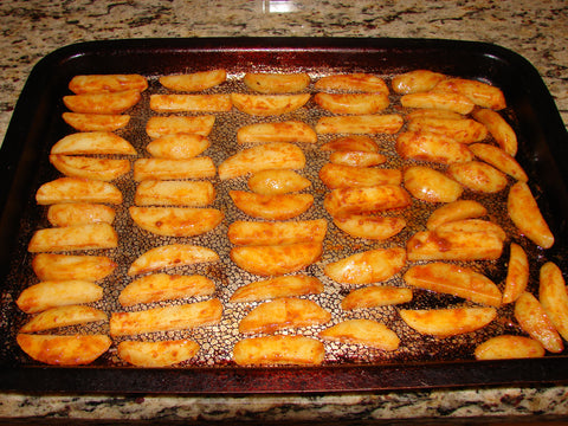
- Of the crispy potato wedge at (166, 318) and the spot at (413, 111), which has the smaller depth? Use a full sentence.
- Of the crispy potato wedge at (166, 318) and the spot at (413, 111), the lower depth value goes to the crispy potato wedge at (166, 318).
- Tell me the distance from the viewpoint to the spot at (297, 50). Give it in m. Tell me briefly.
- The depth of the spot at (297, 50) is 0.654 meters.
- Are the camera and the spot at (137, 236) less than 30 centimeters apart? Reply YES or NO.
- NO
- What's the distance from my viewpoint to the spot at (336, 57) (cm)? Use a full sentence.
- Relative to the camera, the spot at (336, 57) sits at a depth of 65.9 centimeters.
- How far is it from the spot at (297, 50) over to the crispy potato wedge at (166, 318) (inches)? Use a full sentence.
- Going straight from the spot at (297, 50) to the crispy potato wedge at (166, 318) covers 11.5 inches.
